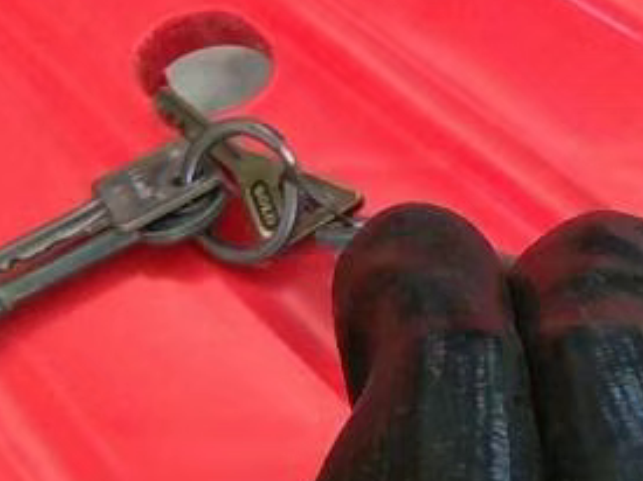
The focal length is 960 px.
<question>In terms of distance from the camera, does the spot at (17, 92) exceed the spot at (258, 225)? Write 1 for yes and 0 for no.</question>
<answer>1</answer>
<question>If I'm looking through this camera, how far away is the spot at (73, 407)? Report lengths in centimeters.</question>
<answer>16.6</answer>
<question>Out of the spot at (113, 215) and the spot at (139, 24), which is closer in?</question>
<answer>spot at (113, 215)</answer>
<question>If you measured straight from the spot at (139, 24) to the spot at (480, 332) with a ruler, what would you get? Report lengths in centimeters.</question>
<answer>16.9</answer>
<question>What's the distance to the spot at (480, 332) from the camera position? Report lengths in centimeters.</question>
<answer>7.2</answer>
